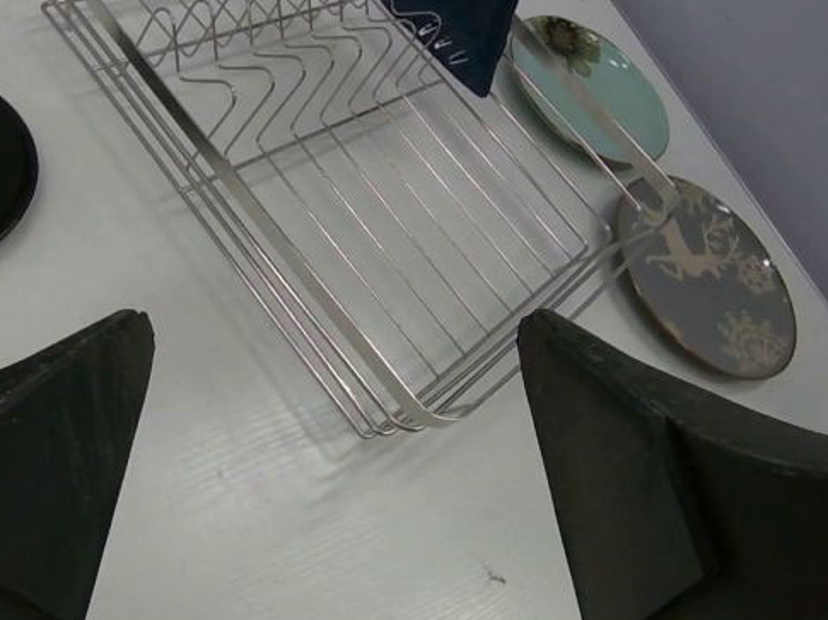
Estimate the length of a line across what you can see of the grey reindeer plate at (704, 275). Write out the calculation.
True size: about 21.3 cm
Opposite edges: (634, 185), (779, 373)
Apparent size = sqrt((779 - 634)^2 + (373 - 185)^2) = 237 px
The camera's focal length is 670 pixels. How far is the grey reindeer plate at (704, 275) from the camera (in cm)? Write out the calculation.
Distance from the camera = focal length * true size / apparent size = 670 * 21.3 / 237 = 60.2 cm
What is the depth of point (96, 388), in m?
0.119
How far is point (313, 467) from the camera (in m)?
0.398
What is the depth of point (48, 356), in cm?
11.2
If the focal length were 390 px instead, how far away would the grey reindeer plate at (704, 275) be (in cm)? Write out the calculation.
Distance from the camera = focal length * true size / apparent size = 390 * 21.3 / 237 = 35.1 cm
